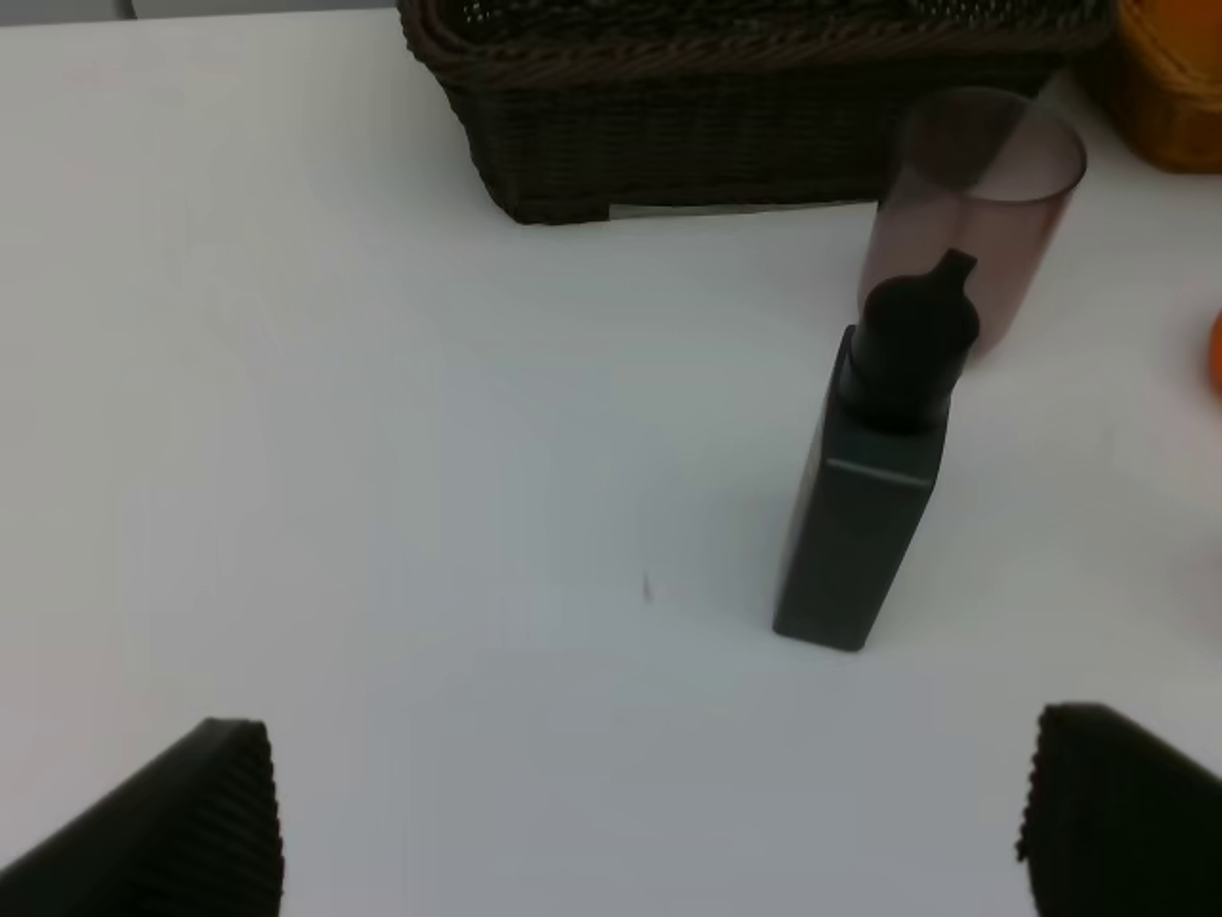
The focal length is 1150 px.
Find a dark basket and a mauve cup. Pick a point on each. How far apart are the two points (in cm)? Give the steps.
Dark basket: pixel (592, 106), depth ≈ 46.9 cm
Mauve cup: pixel (986, 172), depth ≈ 46.5 cm
Gap in the image plane ≈ 15.9 cm
Depth gap = 46.9 - 46.5 = 0.4 cm
Straight-line distance = sqrt(gap in the image plane^2 + depth gap^2) = sqrt(15.9^2 + 0.4^2) = 15.9 cm
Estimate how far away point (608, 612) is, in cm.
41.6
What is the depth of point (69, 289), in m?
0.495
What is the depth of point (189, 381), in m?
0.469
